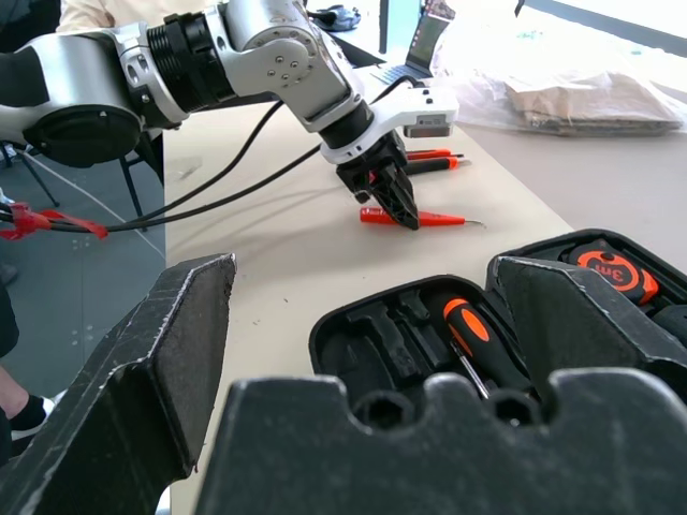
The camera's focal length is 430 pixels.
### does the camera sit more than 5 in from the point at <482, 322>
yes

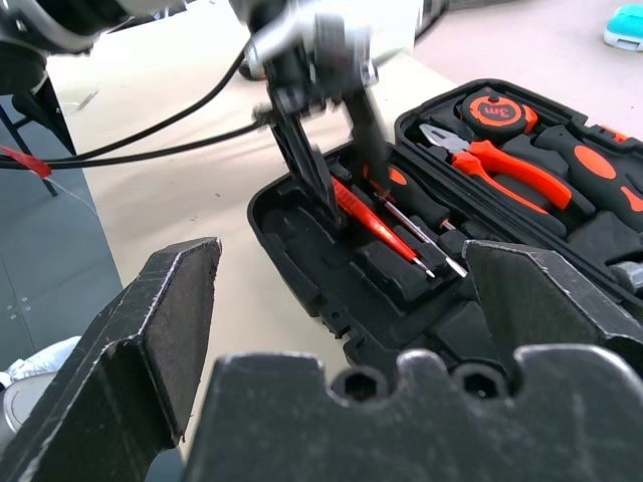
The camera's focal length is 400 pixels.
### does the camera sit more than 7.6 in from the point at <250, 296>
yes

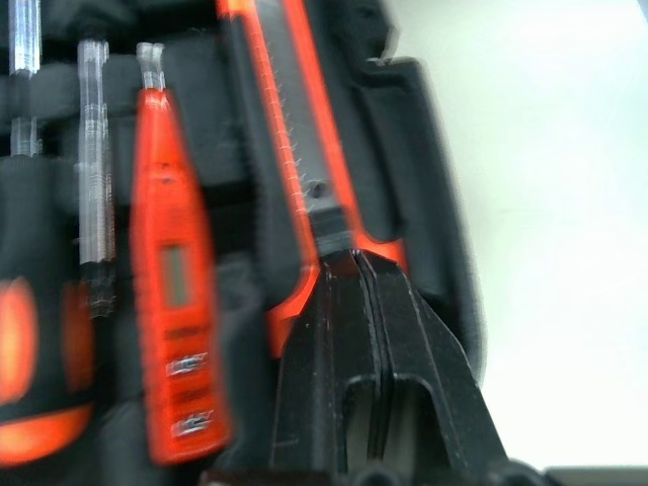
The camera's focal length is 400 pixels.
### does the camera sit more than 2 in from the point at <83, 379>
yes

